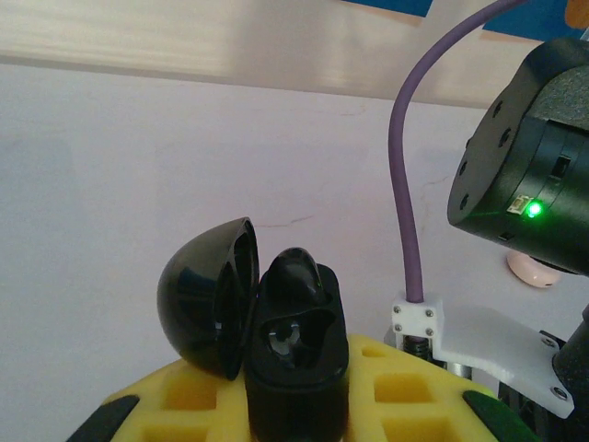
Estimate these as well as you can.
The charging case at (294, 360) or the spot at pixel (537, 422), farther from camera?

The spot at pixel (537, 422), by depth.

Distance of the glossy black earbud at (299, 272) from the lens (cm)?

Roughly 8.4 centimetres from the viewpoint.

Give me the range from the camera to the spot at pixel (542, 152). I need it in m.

That's 0.106 metres.

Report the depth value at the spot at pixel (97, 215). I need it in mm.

Approximately 296 millimetres.

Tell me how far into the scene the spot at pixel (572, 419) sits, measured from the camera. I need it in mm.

Roughly 140 millimetres.

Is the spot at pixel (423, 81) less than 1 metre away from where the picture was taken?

yep

